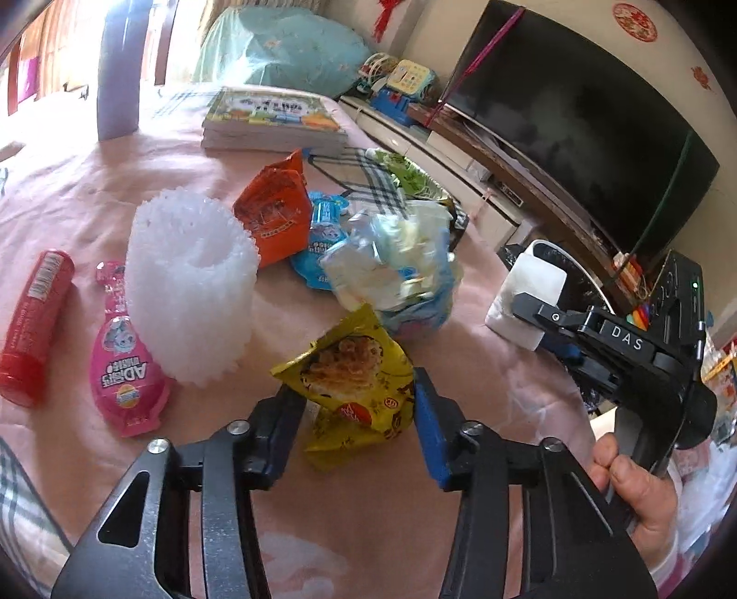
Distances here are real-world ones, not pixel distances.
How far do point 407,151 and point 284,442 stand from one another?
1.31m

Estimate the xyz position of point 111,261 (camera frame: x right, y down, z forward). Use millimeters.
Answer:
(-152, -26, 128)

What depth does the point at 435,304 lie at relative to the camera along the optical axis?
120 mm

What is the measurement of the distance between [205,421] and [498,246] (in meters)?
1.13

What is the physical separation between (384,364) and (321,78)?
1619mm

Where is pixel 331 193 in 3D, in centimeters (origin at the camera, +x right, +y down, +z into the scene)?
(-2.1, -9.8, 24.0)

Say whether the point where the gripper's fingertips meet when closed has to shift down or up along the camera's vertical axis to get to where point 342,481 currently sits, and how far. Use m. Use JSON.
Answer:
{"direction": "down", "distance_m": 0.044}

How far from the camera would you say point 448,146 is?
3.371 ft

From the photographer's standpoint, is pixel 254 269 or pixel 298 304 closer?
pixel 254 269

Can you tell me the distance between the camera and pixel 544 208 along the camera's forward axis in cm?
82.1

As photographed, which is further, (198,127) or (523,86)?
(523,86)

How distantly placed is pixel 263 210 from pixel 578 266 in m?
0.41

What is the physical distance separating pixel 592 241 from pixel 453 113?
2.895 feet

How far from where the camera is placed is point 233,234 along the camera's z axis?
10.1cm

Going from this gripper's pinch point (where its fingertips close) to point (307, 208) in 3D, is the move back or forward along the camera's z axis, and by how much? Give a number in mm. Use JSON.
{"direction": "forward", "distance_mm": 33}

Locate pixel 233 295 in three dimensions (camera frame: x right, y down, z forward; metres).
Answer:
(-0.042, -0.003, 0.092)

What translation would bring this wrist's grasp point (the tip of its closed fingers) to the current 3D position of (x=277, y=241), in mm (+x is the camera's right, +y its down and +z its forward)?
(-45, -71, 30)

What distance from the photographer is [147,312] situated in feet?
0.27

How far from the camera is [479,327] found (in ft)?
0.65

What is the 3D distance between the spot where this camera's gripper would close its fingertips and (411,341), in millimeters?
52

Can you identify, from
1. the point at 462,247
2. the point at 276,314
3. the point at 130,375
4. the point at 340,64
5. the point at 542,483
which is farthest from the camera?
the point at 340,64

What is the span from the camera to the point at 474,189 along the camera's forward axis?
991 mm

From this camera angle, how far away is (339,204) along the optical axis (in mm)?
223

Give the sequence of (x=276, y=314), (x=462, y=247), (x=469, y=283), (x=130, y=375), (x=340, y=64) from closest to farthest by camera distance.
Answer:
(x=130, y=375) < (x=276, y=314) < (x=469, y=283) < (x=462, y=247) < (x=340, y=64)

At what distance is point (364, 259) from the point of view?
120 mm

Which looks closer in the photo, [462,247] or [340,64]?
[462,247]

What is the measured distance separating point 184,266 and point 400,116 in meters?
1.42
